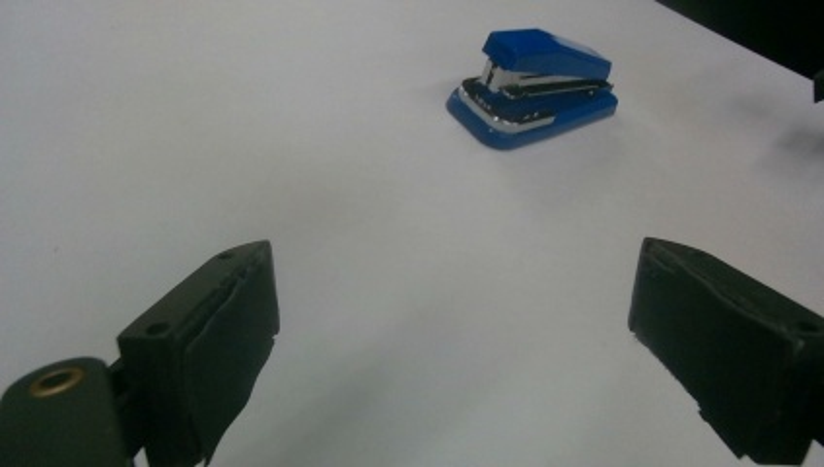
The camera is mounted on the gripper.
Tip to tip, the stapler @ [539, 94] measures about 11.2 centimetres.
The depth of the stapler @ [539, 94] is 26.5 centimetres.
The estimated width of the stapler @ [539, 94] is 6.6 centimetres.
